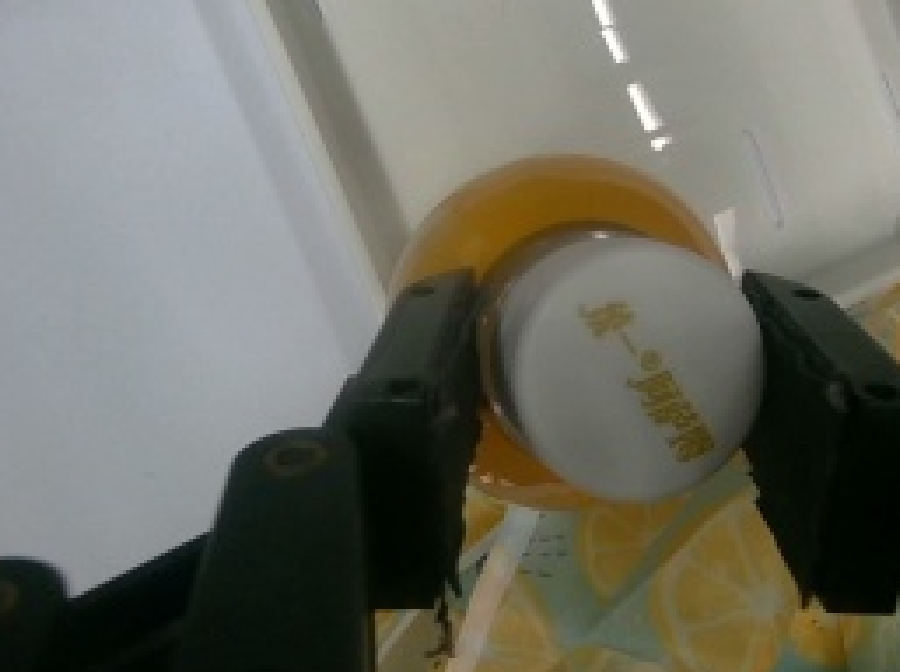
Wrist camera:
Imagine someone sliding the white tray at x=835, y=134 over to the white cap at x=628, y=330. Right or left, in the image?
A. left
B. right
A.
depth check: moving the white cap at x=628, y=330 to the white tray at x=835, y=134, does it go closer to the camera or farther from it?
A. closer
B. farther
B.
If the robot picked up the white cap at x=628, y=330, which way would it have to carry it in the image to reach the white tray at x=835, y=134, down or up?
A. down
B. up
B.
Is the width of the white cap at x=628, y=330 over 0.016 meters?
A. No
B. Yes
B.
